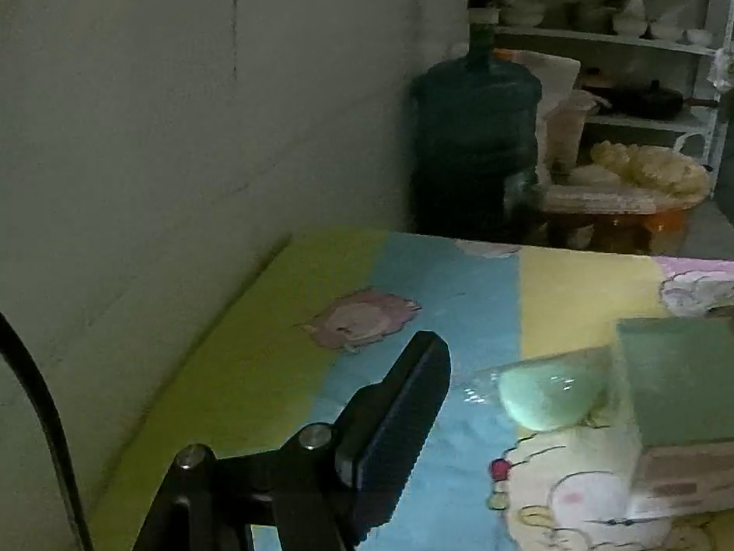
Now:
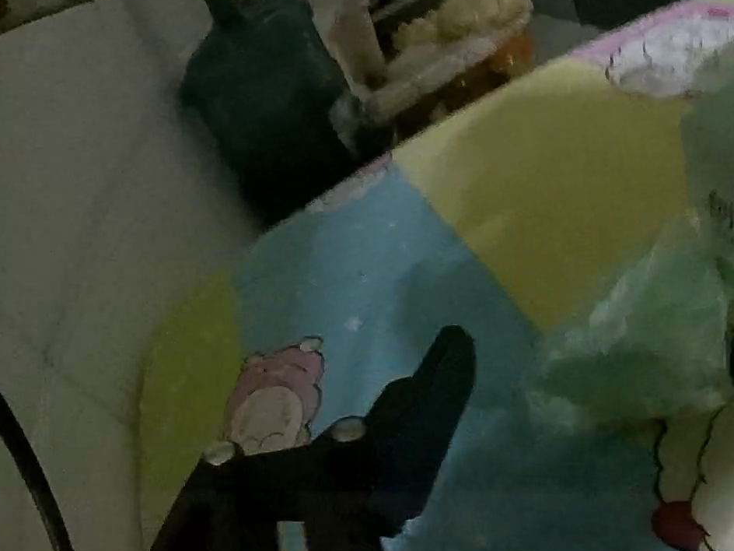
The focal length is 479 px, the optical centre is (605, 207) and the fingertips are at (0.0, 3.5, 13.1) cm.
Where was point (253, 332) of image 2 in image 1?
[380, 276]
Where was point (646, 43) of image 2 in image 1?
[702, 278]
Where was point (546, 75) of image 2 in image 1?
[637, 261]
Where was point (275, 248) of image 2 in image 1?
[420, 245]
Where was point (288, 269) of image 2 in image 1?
[420, 262]
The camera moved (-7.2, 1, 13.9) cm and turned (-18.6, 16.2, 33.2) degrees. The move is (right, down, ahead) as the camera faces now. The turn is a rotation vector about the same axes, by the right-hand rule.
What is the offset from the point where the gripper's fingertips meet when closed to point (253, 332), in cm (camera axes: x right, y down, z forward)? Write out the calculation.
Same point in image 1: (380, 276)
Lens distortion: too large to triangulate
Estimated depth ≈ 18.0 cm
Right of the camera ≈ -17.1 cm
Down from the camera ≈ 6.1 cm
From the fingertips = (right, down, depth) - fingertips = (-17.1, 6.1, 18.0) - (0.0, 3.5, 13.1) = (-17.1, 2.6, 4.9) cm
Between the fingers? no
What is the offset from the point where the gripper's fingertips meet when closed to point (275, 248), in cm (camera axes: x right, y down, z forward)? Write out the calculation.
Same point in image 1: (420, 245)
Lens distortion: too large to triangulate
Estimated depth ≈ 22.3 cm
Right of the camera ≈ -18.7 cm
Down from the camera ≈ 2.3 cm
From the fingertips = (right, down, depth) - fingertips = (-18.7, 2.3, 22.3) - (0.0, 3.5, 13.1) = (-18.7, -1.2, 9.2) cm
Between the fingers? no
